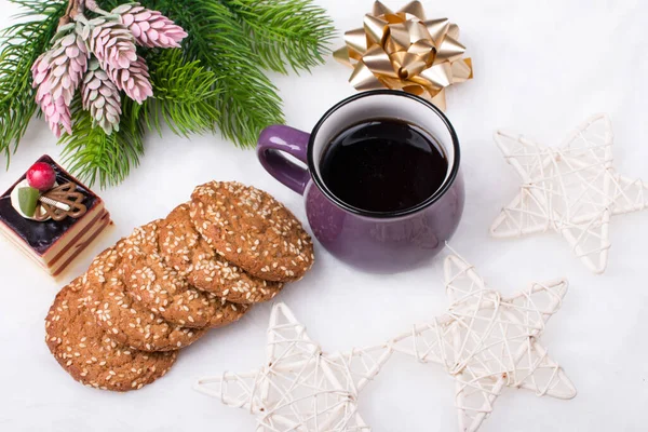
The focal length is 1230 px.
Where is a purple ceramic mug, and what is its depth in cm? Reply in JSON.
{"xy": [359, 224], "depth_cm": 65.5}
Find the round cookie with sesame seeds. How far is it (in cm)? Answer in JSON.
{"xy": [97, 348], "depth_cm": 68.8}
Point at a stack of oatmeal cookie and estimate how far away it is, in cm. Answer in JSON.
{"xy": [175, 285], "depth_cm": 67.7}
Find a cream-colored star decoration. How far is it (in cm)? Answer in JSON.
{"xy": [569, 190], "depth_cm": 73.7}
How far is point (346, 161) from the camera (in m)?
0.68
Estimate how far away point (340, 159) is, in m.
0.68
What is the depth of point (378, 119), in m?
0.69
